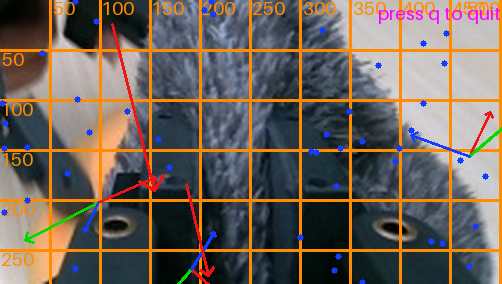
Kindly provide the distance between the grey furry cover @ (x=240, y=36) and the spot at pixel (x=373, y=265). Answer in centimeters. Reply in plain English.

Going straight from the grey furry cover @ (x=240, y=36) to the spot at pixel (x=373, y=265) covers 4.8 cm.

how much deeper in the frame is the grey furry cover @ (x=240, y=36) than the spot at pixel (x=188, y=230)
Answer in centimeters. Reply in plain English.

The extra depth of the grey furry cover @ (x=240, y=36) over the spot at pixel (x=188, y=230) is 2.1 cm.

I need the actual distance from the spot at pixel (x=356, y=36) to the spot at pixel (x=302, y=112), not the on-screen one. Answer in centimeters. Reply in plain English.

A string stretched from the spot at pixel (x=356, y=36) to the spot at pixel (x=302, y=112) would measure 33.4 cm.

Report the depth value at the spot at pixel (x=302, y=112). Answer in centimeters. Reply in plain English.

The scene depth at the spot at pixel (x=302, y=112) is 10.4 cm.

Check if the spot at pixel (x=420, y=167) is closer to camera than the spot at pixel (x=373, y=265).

No.

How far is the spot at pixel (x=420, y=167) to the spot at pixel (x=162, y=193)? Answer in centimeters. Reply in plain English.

distance from the spot at pixel (x=420, y=167) to the spot at pixel (x=162, y=193) is roughly 6.0 cm

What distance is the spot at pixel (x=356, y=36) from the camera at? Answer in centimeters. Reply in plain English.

Judging by eye, the spot at pixel (x=356, y=36) is 42.1 cm from the camera.

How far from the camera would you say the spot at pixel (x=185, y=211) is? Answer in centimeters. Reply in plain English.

Measured from the camera, the spot at pixel (x=185, y=211) is 7.2 cm away.

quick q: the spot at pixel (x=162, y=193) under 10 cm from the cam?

Yes.

